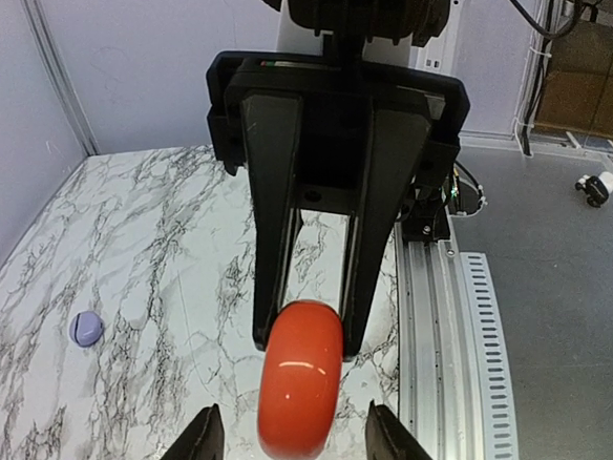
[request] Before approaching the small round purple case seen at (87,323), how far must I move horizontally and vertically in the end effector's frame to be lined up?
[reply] 10.6 in to the left, 7.2 in down.
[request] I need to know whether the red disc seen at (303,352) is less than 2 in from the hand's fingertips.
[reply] Yes.
